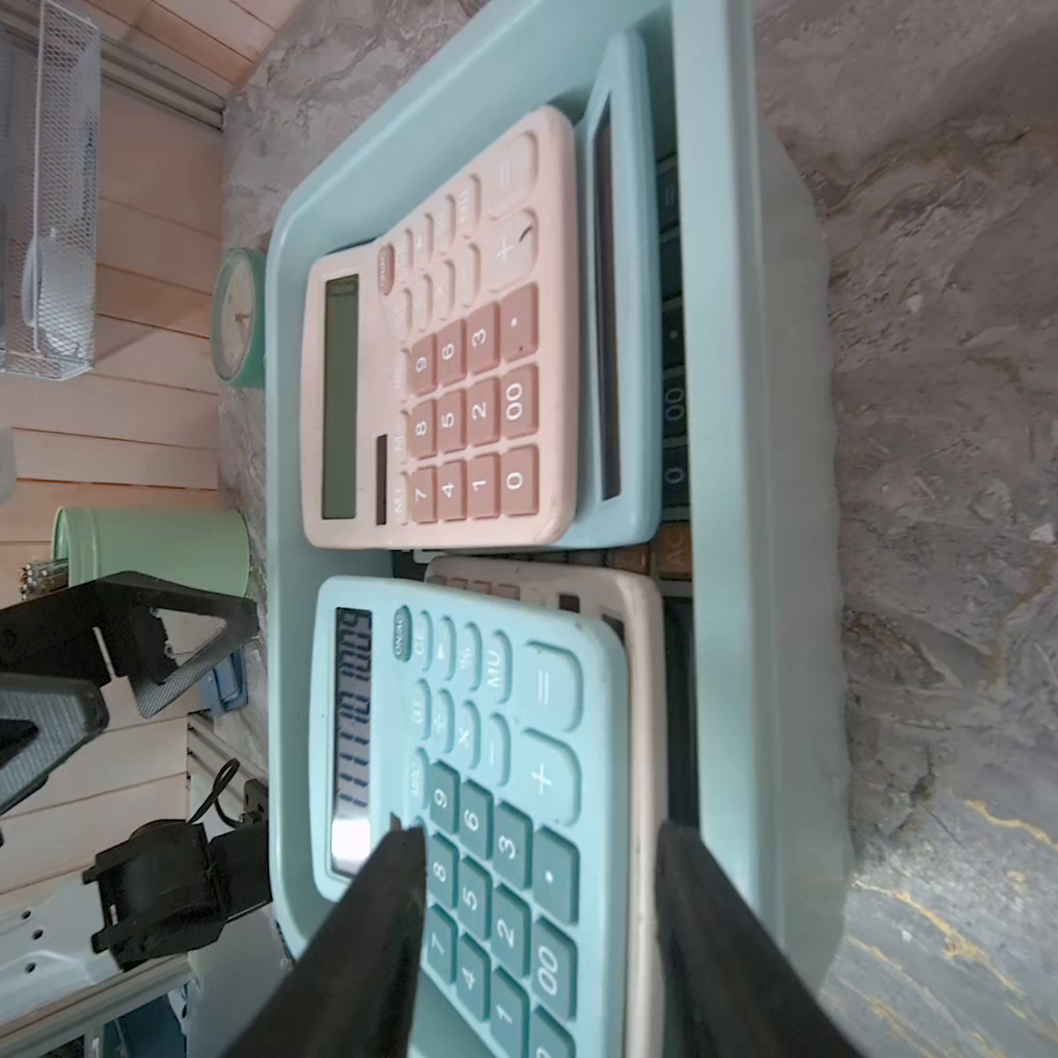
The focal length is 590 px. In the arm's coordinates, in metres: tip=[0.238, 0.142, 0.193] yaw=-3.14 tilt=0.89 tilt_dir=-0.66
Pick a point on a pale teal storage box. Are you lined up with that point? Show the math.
Pale teal storage box: pixel (522, 60)
Where the gripper would land if it went straight down: (882, 679)
Error right in the image ≈ -0.057 m
Error up in the image ≈ 0.180 m
Image right, in the arm's axes = (cos(yaw), sin(yaw)) = (cos(-3.14), sin(-3.14)) = (-1.000, -0.002)
Image up, in the arm's axes = (-sin(yaw), cos(yaw)) = (0.002, -1.000)
Move = error right × image right + error up × image up = -0.057 × (-1.000, -0.002) + 0.180 × (0.002, -1.000) = (0.057, -0.180) m
New position = tip + move = (0.238, 0.142) + (0.057, -0.180) = (0.295, -0.038) m
Length of the move = √(0.057² + (-0.180)²) = 0.189 m
Lined up (within 0.02 m)? 0.189 ≥ 0.02, so no
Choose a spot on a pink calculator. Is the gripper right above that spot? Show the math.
Pink calculator: pixel (440, 321)
Where the gripper would land if it went straight down: (882, 679)
Error right in the image ≈ -0.104 m
Error up in the image ≈ 0.120 m
Image right, in the arm's axes = (cos(yaw), sin(yaw)) = (cos(-3.14), sin(-3.14)) = (-1.000, -0.002)
Image up, in the arm's axes = (-sin(yaw), cos(yaw)) = (0.002, -1.000)
Move = error right × image right + error up × image up = -0.104 × (-1.000, -0.002) + 0.120 × (0.002, -1.000) = (0.104, -0.120) m
New position = tip + move = (0.238, 0.142) + (0.104, -0.120) = (0.342, 0.022) m
Length of the move = √(0.104² + (-0.120)²) = 0.159 m
Lined up (within 0.02 m)? 0.159 ≥ 0.02, so no
